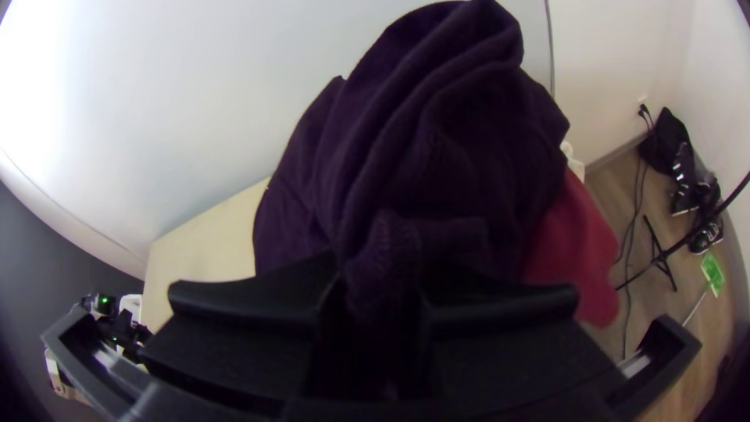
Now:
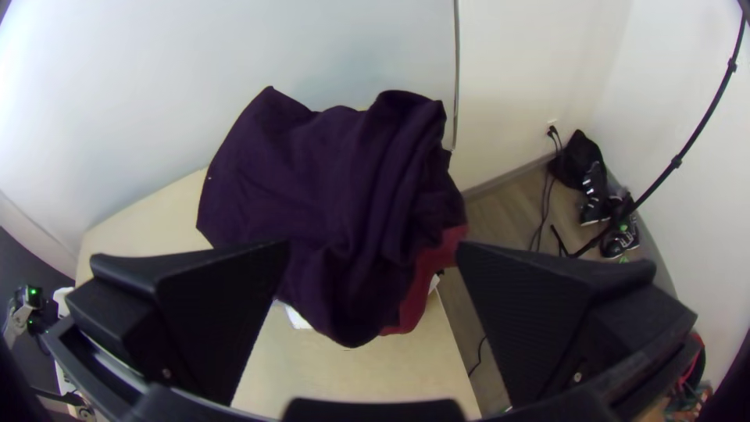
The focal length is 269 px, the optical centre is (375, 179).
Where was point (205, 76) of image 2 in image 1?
[265, 72]
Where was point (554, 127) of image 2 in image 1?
[644, 106]
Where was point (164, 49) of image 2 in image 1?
[211, 48]
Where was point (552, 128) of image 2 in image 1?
[643, 107]
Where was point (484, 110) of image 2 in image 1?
[580, 89]
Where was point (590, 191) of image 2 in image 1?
[680, 177]
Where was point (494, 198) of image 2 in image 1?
[588, 186]
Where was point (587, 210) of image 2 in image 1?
[677, 198]
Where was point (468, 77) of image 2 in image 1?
[562, 52]
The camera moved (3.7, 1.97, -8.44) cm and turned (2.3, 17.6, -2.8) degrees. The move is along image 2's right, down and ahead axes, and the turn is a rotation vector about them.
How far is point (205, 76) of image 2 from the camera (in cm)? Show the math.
Match in image 1: (265, 72)
Lens distortion: too large to triangulate
Estimated depth ≈ 45.8 cm
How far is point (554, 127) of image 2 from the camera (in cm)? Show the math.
Match in image 1: (644, 106)
Lens distortion: too large to triangulate
Estimated depth ≈ 105.5 cm
